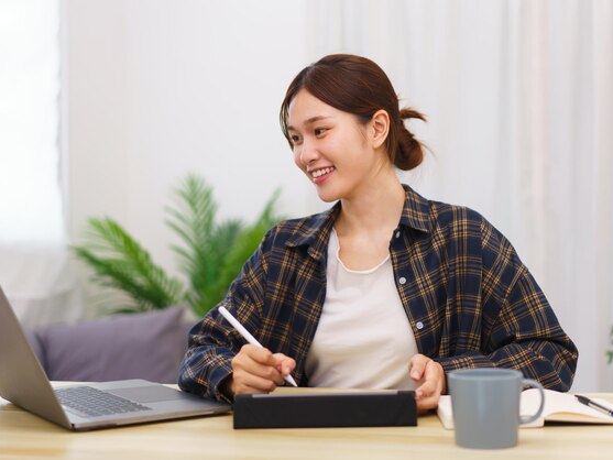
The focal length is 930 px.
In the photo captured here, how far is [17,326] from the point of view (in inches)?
51.6

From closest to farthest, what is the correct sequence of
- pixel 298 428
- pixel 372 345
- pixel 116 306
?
pixel 298 428 < pixel 372 345 < pixel 116 306

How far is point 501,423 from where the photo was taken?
1.18 metres

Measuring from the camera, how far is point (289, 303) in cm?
194

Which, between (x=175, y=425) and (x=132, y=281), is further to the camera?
(x=132, y=281)

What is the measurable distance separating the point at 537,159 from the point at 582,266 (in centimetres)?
44

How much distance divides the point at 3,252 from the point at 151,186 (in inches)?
34.1

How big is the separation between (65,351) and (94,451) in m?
2.09

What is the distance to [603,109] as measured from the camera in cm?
345

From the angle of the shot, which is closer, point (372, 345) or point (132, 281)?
point (372, 345)

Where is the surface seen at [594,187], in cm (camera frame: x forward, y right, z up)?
(348, 108, 16)

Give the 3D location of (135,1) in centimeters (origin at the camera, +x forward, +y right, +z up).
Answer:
(404, -74, 99)

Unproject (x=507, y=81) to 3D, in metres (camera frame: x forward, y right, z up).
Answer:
(3.57, 0.77, 0.57)

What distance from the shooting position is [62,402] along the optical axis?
1.53m

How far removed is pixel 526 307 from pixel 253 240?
182cm

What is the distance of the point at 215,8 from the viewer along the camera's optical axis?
396 cm

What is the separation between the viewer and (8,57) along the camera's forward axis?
10.9 feet

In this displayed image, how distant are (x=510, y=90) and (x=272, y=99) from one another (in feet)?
3.21

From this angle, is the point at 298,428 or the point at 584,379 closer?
the point at 298,428

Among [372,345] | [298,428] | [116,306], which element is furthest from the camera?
[116,306]

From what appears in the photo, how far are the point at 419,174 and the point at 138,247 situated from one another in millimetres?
1105

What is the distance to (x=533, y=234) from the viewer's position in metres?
3.50

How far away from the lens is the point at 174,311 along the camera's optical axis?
3.42 meters
